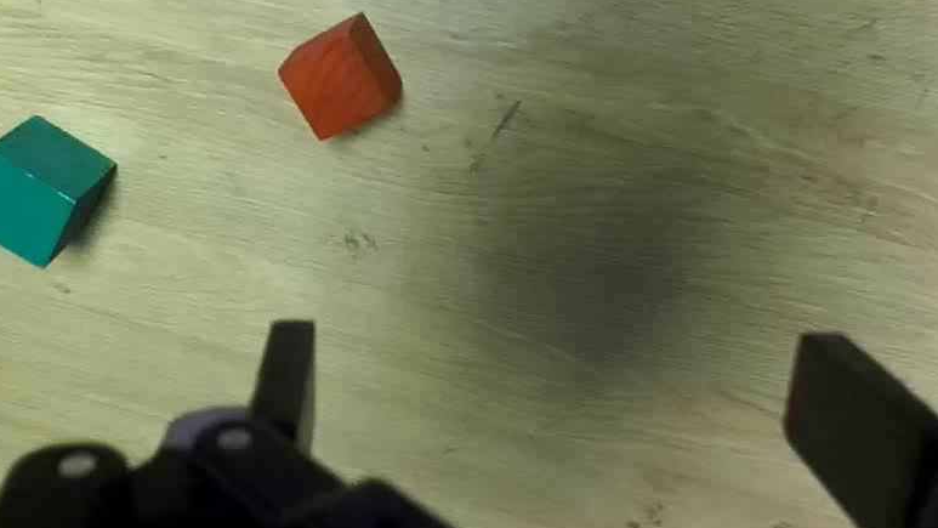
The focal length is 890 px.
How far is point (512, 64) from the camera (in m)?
0.420
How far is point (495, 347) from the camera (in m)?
0.501
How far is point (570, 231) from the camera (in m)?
0.458
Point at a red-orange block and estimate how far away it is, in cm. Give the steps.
Pixel: (337, 69)
Endpoints: (297, 103), (386, 53)
Apparent size = √((386 - 297)² + (103 - 53)²) = 102 px
Actual size ≈ 4.8 cm
Distance = focal length × actual size / apparent size = 890 × 4.8 / 102 = 41.9 cm
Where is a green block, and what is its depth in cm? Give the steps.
Pixel: (40, 179)
Endpoints: (1, 244), (67, 134)
Apparent size = √((67 - 1)² + (244 - 134)²) = 128 px
Actual size ≈ 6.7 cm
Distance = focal length × actual size / apparent size = 890 × 6.7 / 128 = 46.6 cm
